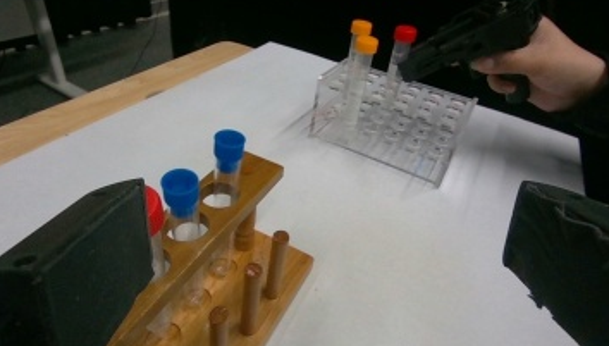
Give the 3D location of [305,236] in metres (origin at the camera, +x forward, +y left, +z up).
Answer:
(0.312, 0.000, -0.053)

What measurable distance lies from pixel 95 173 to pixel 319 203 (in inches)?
8.25

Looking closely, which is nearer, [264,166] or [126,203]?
[126,203]

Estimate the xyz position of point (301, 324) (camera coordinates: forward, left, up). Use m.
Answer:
(0.248, 0.002, -0.102)

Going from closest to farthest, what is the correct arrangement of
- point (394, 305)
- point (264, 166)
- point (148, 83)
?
point (264, 166)
point (394, 305)
point (148, 83)

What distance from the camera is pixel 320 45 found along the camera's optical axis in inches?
47.41

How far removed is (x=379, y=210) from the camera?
350 mm

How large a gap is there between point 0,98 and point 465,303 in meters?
1.93

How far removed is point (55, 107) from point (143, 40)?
2.04 m

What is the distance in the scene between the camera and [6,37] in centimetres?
143.4

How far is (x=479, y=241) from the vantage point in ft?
1.10

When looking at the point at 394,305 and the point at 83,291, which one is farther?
the point at 394,305

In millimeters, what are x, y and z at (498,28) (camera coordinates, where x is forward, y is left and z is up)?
(355, -180, 135)

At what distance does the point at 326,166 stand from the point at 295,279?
161 mm

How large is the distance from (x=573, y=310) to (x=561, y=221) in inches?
0.68

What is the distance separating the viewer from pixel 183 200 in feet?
0.53

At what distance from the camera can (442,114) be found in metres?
0.37

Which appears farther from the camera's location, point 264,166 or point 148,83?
point 148,83

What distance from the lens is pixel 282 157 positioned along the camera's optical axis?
0.40 metres

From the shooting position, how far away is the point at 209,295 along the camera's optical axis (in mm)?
240

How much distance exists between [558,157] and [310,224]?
1.149 feet

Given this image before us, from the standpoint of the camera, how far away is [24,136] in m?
0.40

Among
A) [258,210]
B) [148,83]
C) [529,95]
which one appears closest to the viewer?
[258,210]
